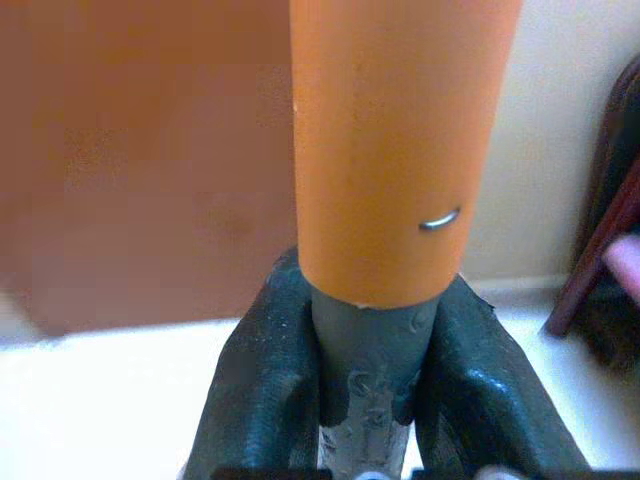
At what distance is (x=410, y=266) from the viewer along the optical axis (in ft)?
0.184

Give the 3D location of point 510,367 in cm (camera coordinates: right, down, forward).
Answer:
(2.7, 1.9, 5.9)

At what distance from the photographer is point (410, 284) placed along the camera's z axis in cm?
5.7

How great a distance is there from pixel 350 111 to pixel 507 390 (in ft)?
0.146

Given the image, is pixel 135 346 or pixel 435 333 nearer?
pixel 435 333

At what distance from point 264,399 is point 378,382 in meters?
0.020

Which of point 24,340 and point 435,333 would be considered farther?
point 24,340

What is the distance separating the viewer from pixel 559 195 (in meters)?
0.819

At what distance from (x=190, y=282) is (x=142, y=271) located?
0.100m

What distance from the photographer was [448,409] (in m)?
0.062

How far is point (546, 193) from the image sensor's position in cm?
81.3

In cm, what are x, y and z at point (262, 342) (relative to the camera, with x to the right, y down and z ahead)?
(-1.0, 1.6, 6.2)

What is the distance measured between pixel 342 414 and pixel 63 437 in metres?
1.018

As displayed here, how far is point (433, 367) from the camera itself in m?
0.066

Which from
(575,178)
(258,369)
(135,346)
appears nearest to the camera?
(258,369)

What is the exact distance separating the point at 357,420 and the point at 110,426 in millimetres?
968

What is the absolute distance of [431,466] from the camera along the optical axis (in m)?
0.069

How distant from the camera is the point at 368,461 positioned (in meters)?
0.079

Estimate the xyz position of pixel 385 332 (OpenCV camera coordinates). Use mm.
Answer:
(9, 14, 61)

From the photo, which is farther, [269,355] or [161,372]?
[161,372]

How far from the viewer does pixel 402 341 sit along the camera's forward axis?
0.063 metres

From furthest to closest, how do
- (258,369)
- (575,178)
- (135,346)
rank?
(135,346) > (575,178) > (258,369)

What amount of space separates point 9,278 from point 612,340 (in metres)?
1.232
